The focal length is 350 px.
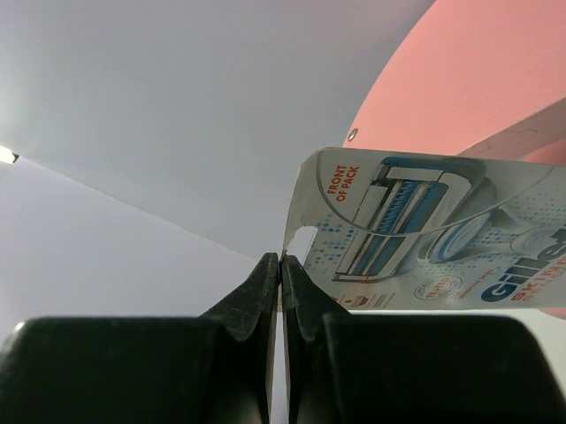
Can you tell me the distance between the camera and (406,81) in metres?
0.234

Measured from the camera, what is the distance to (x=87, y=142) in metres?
0.694

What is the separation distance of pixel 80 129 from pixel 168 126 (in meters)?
0.227

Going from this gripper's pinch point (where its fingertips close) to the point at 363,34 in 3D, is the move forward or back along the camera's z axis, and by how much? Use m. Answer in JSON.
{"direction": "forward", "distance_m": 0.165}

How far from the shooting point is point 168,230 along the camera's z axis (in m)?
0.962

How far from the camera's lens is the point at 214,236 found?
0.959 metres

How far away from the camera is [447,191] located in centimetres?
13.2

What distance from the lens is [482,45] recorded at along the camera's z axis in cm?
15.4

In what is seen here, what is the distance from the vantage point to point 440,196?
13.4 cm

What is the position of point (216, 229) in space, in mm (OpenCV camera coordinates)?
(-169, 48, 905)

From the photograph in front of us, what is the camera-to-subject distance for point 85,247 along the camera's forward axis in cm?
87.6

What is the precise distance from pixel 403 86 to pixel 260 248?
0.738m

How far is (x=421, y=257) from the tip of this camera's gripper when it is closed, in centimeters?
6.7

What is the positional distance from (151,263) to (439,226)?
0.890 metres

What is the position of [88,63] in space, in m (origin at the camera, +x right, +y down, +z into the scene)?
(-0.265, -0.203, 0.474)

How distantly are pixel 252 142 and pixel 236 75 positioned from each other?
125 millimetres

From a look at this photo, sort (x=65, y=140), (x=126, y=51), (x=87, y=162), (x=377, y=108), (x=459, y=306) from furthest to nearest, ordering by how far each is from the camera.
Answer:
1. (x=87, y=162)
2. (x=65, y=140)
3. (x=126, y=51)
4. (x=377, y=108)
5. (x=459, y=306)

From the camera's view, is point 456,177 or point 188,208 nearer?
point 456,177

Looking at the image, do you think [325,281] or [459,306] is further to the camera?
[459,306]

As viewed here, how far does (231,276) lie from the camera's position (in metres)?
0.990

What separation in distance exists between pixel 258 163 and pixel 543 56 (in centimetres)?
47.2

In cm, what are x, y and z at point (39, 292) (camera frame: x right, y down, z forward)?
(-57.3, 19.5, 81.5)

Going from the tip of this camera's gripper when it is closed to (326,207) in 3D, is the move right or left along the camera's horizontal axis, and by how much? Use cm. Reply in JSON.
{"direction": "right", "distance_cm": 2.0}

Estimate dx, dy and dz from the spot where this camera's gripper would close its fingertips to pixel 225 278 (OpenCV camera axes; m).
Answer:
(-0.155, 0.173, 0.832)

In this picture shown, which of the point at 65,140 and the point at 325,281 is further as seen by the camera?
the point at 65,140

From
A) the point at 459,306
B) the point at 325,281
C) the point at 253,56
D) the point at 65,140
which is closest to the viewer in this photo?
the point at 325,281

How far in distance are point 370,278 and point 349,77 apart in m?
0.262
